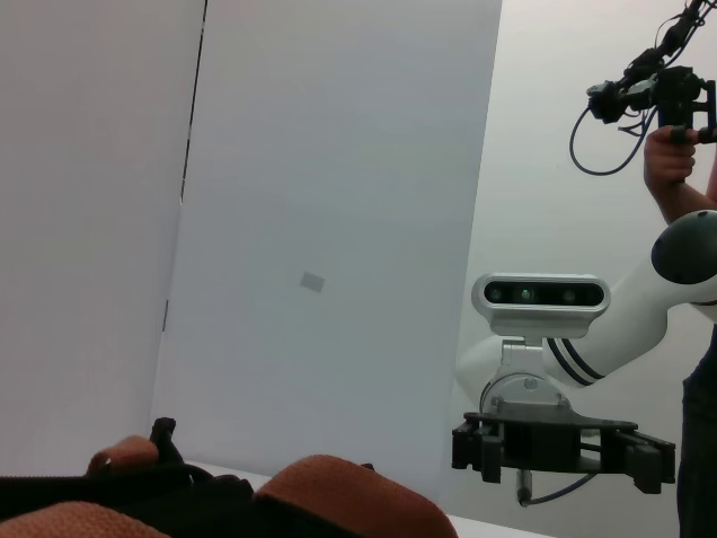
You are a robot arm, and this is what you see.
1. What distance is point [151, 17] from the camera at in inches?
About 31.9 inches.
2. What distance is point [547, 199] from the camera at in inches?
About 84.3 inches.
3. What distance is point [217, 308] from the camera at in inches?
About 37.0 inches.
